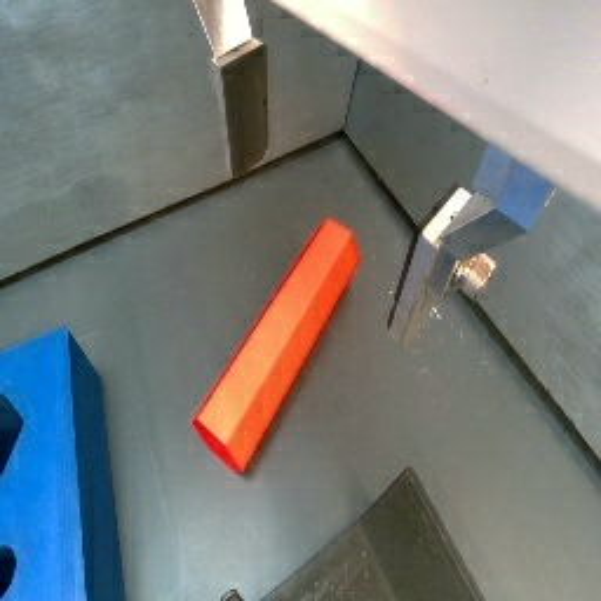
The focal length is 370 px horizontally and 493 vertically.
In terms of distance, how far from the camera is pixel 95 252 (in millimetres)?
316

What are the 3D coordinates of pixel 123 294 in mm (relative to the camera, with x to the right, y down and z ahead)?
(-137, -5, 296)

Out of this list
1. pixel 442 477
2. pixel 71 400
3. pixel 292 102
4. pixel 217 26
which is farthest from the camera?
pixel 292 102

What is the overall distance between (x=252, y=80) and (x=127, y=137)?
21.0 centimetres

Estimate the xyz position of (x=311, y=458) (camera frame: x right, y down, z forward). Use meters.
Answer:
(0.011, 0.076, 0.237)

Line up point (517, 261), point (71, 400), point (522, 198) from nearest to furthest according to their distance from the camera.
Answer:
point (522, 198), point (71, 400), point (517, 261)

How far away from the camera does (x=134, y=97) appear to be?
1.018 ft

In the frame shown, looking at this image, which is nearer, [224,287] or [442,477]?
[442,477]

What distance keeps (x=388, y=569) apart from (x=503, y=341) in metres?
0.158

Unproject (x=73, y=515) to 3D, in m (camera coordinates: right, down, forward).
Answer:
(-0.105, 0.076, 0.174)

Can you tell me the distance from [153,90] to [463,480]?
0.329 meters

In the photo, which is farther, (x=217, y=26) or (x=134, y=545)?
(x=134, y=545)

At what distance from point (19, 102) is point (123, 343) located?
164mm

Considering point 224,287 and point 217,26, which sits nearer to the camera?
point 217,26

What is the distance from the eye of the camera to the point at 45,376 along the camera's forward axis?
20.7cm

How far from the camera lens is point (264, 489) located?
9.00 inches

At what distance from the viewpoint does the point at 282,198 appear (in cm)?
34.9

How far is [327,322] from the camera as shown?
0.934ft

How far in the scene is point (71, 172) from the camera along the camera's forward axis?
30.1cm

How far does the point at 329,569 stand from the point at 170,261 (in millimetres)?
215

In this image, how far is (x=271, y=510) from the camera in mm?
223

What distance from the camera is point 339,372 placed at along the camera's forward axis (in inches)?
10.47

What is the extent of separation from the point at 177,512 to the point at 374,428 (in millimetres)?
131
